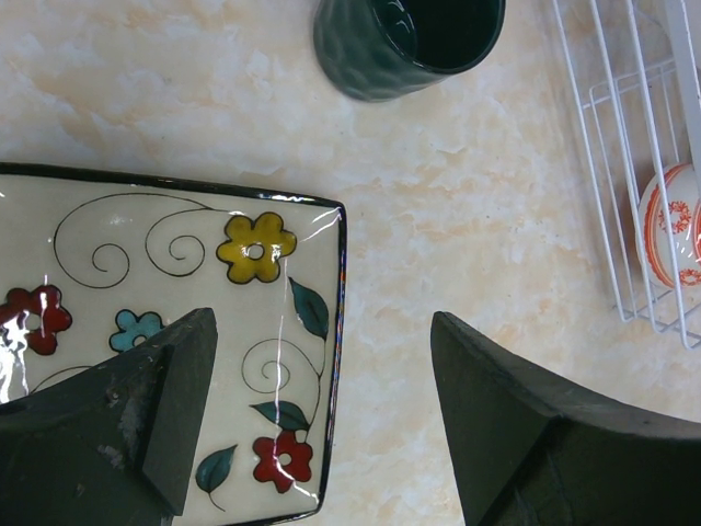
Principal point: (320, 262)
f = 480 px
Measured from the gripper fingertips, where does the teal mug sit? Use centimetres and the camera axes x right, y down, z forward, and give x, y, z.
(7.5, -16.7, 16.4)

